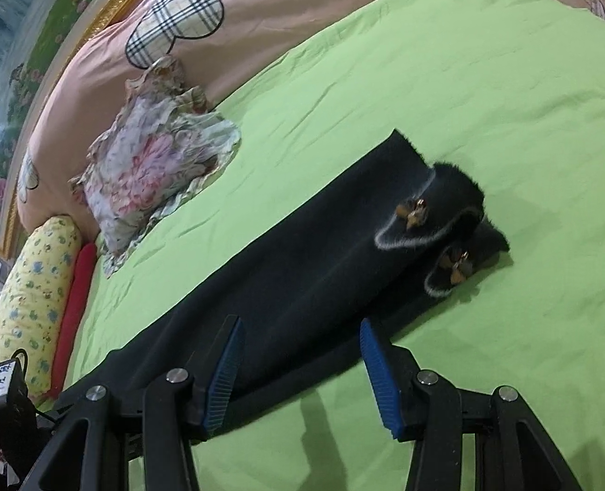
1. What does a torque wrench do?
It tightens a bolt or nut to a set amount of torque.
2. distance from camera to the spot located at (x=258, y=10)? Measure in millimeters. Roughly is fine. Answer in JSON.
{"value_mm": 386}
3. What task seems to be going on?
The grippers seem to be folding or handling a black garment.
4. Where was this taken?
On a bed
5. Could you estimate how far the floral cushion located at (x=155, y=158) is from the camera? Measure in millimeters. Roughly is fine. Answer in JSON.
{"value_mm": 449}
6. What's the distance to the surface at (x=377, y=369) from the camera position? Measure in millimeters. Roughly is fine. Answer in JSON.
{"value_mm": 90}
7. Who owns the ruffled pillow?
I can't tell from the photo who owns it.
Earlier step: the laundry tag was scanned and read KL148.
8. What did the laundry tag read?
KL148
